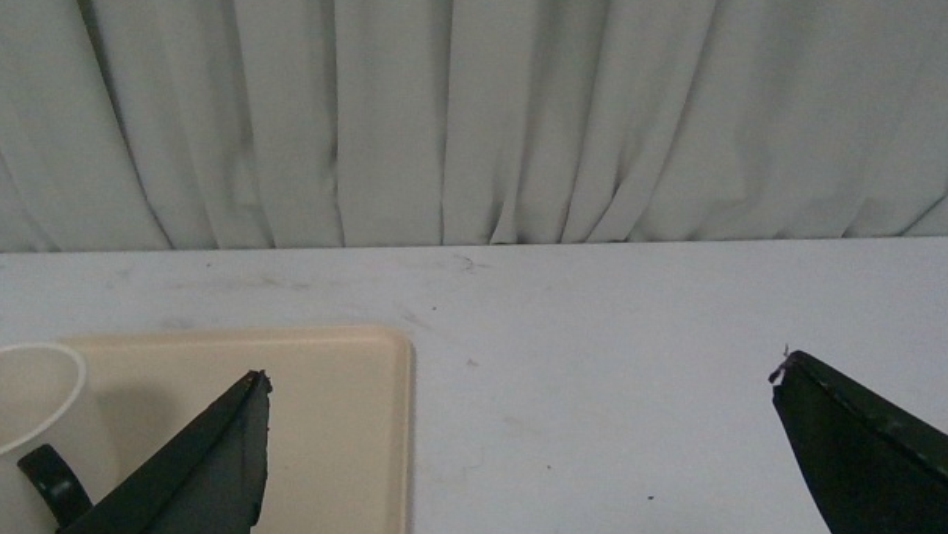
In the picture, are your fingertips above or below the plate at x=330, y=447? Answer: The fingertips appear above the plate at x=330, y=447 in the picture.
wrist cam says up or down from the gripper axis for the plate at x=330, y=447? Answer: Go down to aim at the plate at x=330, y=447.
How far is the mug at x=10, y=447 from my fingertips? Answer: 32.0cm.
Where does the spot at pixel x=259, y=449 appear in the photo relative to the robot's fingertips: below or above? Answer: The spot at pixel x=259, y=449 appears below the robot's fingertips in the photo.
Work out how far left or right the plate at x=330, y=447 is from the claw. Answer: 8.8cm left to line up with the plate at x=330, y=447.
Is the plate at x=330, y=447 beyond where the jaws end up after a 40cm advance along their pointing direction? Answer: No.
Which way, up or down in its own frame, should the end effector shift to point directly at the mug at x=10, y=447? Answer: In the end effector's frame, the vertical direction toward the mug at x=10, y=447 is down.
